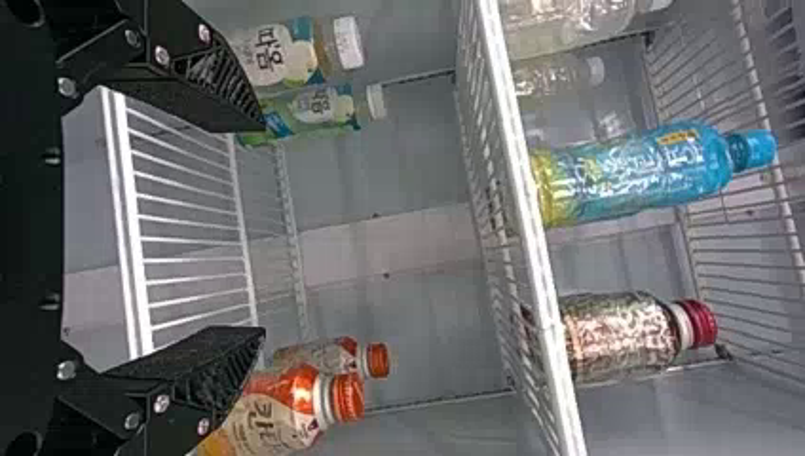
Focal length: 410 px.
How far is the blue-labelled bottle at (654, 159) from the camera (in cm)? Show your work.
Real span ≈ 5.9 cm
Endpoints: (649, 132), (664, 206)
Span in pixels = √((664 − 649)² + (206 − 132)²) = 76 px
Depth = focal length × real span / span in pixels = 410 × 5.9 / 76 = 31.8 cm
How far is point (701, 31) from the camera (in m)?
0.486
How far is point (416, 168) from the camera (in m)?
0.625
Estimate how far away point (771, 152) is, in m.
0.319
